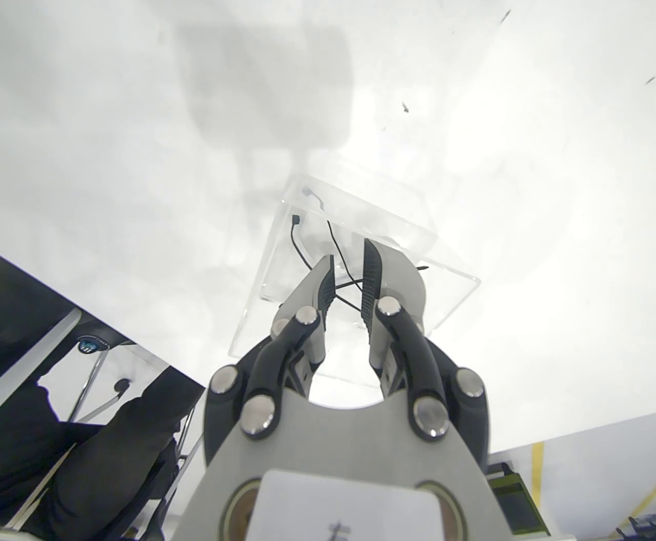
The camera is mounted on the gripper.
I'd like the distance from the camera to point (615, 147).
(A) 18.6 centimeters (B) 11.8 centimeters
B
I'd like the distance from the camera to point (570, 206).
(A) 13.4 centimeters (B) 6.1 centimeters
A
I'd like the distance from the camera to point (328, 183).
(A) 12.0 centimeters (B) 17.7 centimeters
A
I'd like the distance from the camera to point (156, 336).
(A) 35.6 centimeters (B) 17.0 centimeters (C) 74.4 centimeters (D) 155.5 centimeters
B
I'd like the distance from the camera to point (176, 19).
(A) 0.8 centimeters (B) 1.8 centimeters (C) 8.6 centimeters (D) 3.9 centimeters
C
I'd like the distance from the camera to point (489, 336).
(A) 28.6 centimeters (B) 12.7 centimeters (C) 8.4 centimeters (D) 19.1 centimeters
D
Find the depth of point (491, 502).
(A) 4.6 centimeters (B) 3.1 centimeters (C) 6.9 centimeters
A
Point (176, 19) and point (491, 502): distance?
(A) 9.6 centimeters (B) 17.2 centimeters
B
